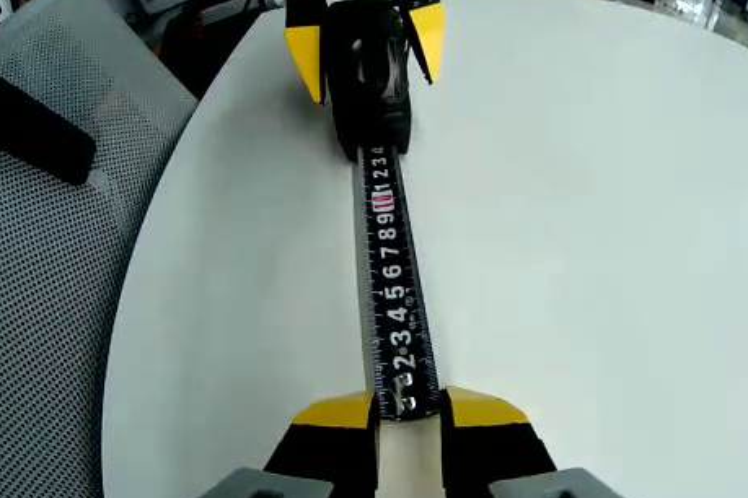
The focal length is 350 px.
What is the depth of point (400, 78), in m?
0.173
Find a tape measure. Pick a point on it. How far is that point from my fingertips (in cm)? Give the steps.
Where the fingertips would meet: pixel (411, 387), depth ≈ 12.5 cm
Tape measure: pixel (396, 318), depth ≈ 13.7 cm
Forward = object depth − fingertip depth = 13.7 − 12.5 = 1.2 cm
Right of the fingertips ≈ -0.6 cm
Down from the fingertips ≈ -2.6 cm
Total distance = √(forward² + right² + down²) = √(1.2² + (-0.6)² + (-2.6)²) = 2.9 cm
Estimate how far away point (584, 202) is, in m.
0.178
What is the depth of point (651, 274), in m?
0.148
